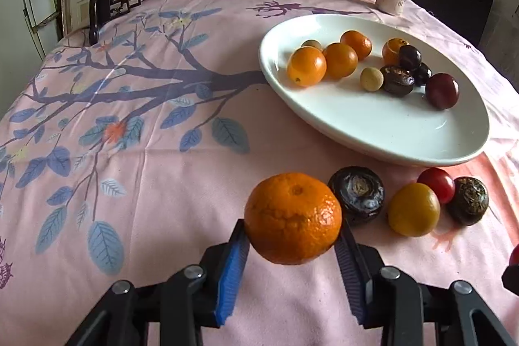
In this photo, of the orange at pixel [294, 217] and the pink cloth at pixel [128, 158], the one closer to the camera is the orange.
